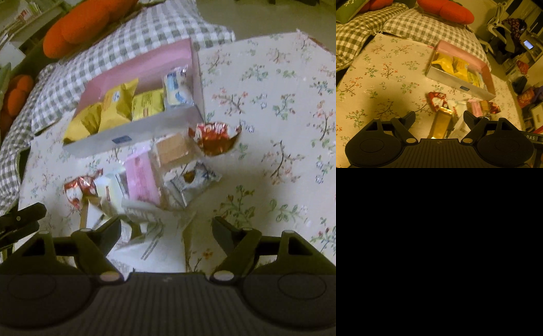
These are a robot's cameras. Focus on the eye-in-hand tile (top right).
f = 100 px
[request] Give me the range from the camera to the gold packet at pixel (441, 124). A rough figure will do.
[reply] Roughly 8 inches.
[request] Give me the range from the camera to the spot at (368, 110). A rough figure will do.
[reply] Roughly 6 inches.
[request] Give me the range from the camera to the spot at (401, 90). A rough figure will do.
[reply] Roughly 9 inches.
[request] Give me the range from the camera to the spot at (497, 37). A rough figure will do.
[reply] Roughly 55 inches.
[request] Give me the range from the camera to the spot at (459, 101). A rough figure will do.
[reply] Roughly 11 inches.
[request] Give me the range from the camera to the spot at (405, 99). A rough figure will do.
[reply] Roughly 9 inches.
